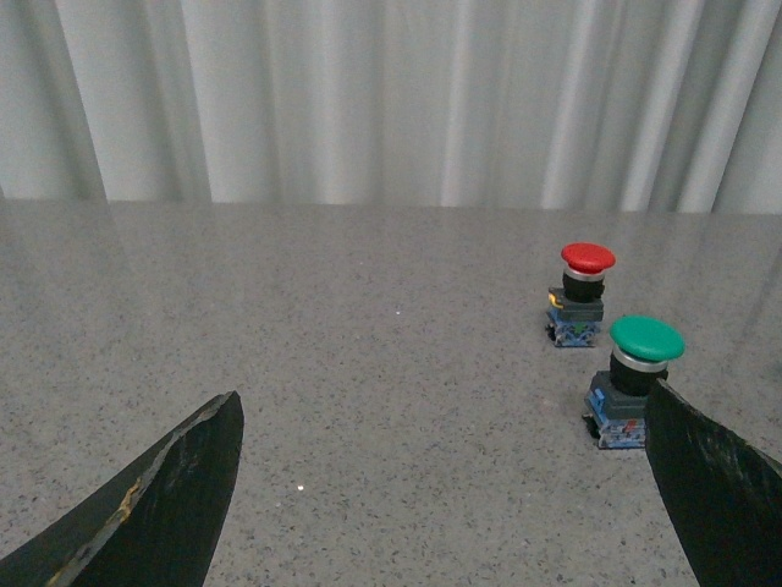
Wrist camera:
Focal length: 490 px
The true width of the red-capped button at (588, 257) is 3.7 cm.
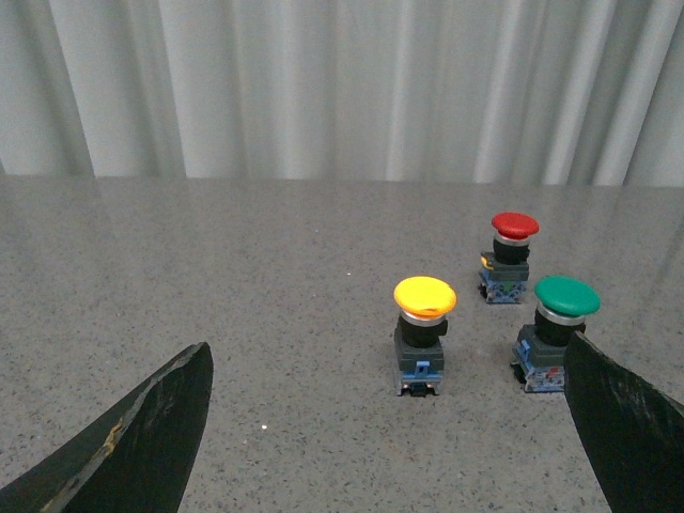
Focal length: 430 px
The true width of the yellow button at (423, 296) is 3.8 cm.
